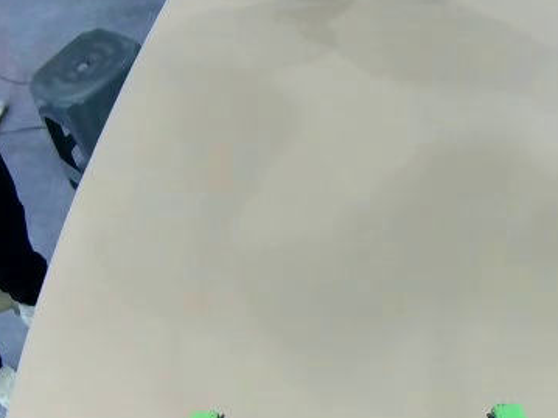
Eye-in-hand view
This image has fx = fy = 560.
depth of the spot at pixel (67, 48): 137.9 centimeters
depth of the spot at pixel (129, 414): 37.5 centimeters
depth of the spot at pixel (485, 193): 43.9 centimeters
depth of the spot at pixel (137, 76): 59.0 centimeters
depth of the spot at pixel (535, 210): 42.4 centimeters
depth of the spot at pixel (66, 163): 149.4 centimeters
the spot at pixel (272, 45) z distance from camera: 58.4 centimeters
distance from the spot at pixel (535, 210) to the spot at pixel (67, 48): 129.5 centimeters
